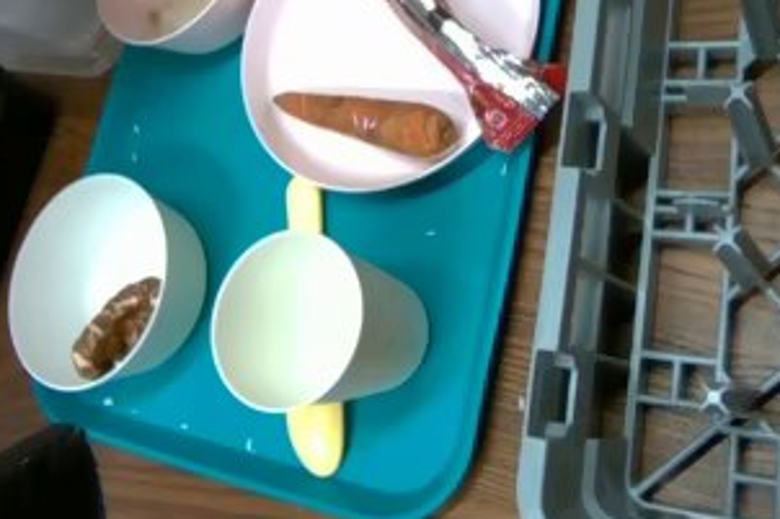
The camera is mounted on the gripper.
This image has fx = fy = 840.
From the camera's point of view, which is nearer: the bowl @ (109, 241) or the cup @ (316, 321)?
Answer: The cup.
Width across the cup @ (316, 321), please.
Answer: Approximately 9.4 cm.
Distance of the pale plate @ (329, 40) from the lens?
Answer: Approximately 49.5 cm.
